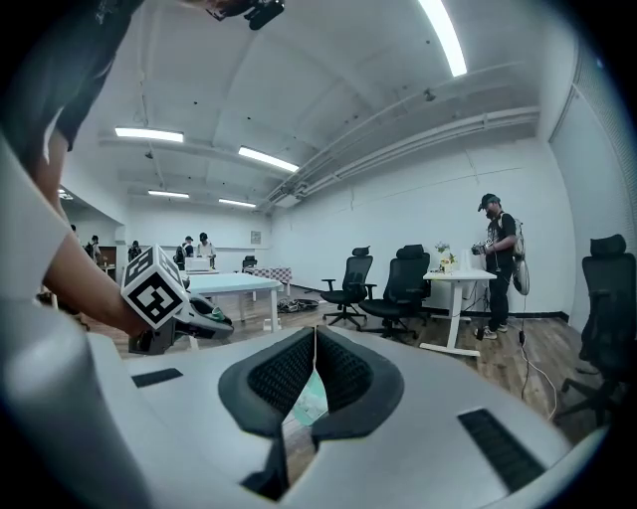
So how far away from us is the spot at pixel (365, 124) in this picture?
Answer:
Roughly 225cm from the viewpoint.
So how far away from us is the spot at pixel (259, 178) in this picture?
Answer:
Roughly 395cm from the viewpoint.
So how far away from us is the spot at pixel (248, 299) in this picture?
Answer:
Roughly 322cm from the viewpoint.
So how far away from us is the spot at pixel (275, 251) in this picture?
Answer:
Roughly 586cm from the viewpoint.
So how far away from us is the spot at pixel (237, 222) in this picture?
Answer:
Roughly 519cm from the viewpoint.
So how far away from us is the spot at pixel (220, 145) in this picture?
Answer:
Roughly 257cm from the viewpoint.
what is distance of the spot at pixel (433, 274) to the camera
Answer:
It's 117cm away.
